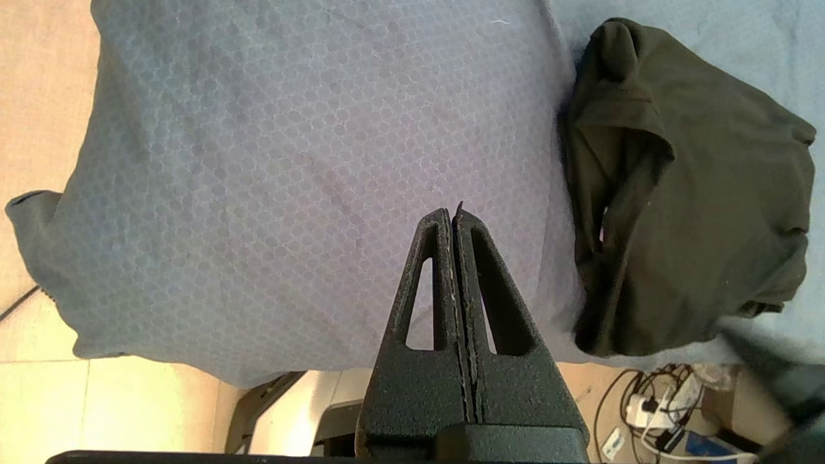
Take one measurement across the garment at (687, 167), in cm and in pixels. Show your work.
Real size ≈ 24.9 cm
Opposite edges: (687, 48), (687, 344)
Size in the image = 344 − 48 = 296 px
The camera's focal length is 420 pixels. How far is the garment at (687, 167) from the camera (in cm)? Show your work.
Depth = focal length × real size ÷ size in the image = 420 × 24.9 ÷ 296 = 35.3 cm
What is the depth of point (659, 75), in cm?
31.9
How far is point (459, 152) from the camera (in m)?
0.27
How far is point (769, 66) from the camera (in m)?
0.46
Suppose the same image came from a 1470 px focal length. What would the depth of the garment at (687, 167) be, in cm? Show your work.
Depth = focal length × real size ÷ size in the image = 1470 × 24.9 ÷ 296 = 123.7 cm
